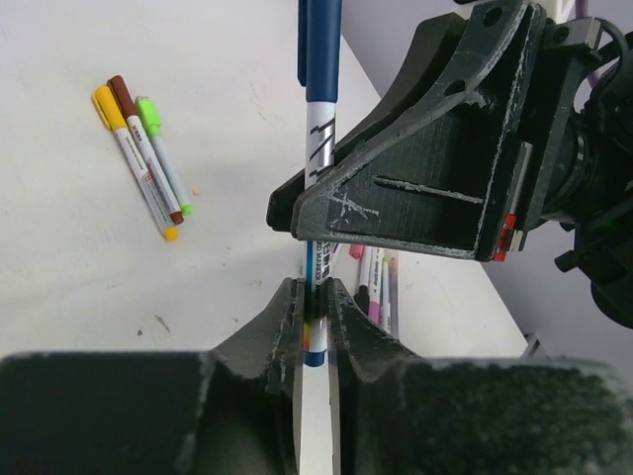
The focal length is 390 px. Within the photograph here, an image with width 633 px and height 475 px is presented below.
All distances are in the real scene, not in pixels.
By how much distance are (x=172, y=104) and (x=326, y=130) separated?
0.287 m

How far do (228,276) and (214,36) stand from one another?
1.004 feet

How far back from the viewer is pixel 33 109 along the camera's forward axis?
0.913 feet

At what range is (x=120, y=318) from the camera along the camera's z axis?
251 millimetres

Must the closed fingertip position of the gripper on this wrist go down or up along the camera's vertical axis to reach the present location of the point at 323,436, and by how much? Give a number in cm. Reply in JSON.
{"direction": "down", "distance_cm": 13.5}

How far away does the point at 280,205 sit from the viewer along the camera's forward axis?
0.446 feet

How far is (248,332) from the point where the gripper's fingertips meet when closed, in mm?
60

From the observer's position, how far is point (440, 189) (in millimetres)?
153

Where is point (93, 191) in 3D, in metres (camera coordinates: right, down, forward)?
(-0.162, -0.036, 0.278)

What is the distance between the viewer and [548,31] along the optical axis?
0.148 meters

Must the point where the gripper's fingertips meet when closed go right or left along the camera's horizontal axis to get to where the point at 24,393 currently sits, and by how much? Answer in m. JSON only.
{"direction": "left", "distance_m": 0.025}

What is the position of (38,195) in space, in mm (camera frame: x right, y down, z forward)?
(-185, -30, 254)

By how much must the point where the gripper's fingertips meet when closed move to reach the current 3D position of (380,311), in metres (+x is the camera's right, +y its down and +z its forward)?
(0.065, 0.053, 0.248)

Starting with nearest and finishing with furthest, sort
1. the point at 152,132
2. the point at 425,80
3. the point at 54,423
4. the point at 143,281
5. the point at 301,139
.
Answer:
1. the point at 54,423
2. the point at 425,80
3. the point at 143,281
4. the point at 152,132
5. the point at 301,139

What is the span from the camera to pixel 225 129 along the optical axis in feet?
1.284

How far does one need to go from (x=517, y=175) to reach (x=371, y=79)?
23.91 inches

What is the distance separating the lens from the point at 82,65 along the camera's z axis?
1.054 ft

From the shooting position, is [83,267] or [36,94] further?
[36,94]

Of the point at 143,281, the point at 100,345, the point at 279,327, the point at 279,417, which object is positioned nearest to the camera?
the point at 279,417

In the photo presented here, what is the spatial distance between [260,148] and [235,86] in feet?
0.278

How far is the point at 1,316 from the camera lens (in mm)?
214

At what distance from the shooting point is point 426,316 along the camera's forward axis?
17.88 inches

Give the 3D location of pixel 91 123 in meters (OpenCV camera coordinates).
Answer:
(-0.177, -0.093, 0.302)

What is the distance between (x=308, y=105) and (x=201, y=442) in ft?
0.373

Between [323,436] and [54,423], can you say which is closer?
[54,423]
